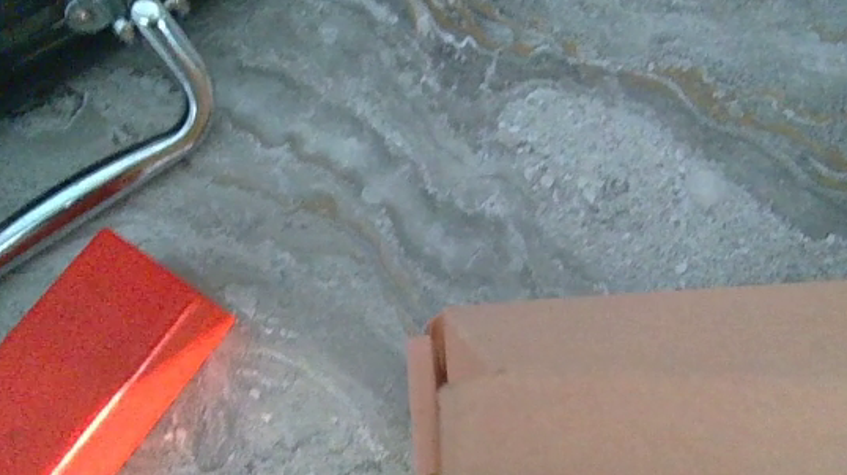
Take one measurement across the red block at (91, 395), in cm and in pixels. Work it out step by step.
Actual span ~ 4.0 cm
Opposite edges: (11, 331), (145, 438)
Apparent span = sqrt((145 - 11)**2 + (438 - 331)**2) = 171 px
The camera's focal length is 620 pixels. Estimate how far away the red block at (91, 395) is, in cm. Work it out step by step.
Distance = focal length * actual span / apparent span = 620 * 4.0 / 171 = 14.5 cm
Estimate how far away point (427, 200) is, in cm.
17.8
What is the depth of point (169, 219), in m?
0.173
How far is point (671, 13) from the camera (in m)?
0.198
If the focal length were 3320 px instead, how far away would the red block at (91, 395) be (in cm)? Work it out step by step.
Distance = focal length * actual span / apparent span = 3320 * 4.0 / 171 = 77.7 cm
